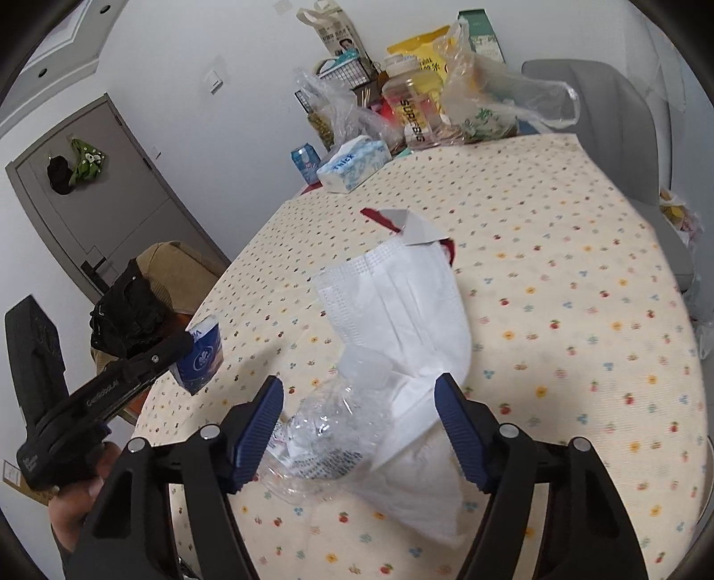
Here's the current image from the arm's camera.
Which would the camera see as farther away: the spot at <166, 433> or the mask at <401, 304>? spot at <166, 433>
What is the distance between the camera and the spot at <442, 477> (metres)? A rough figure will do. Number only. 0.13
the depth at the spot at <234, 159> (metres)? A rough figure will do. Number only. 1.14
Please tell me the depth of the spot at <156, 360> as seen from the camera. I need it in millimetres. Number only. 153
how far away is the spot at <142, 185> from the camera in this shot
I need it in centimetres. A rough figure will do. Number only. 122
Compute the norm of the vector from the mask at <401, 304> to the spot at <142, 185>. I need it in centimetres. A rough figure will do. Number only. 190
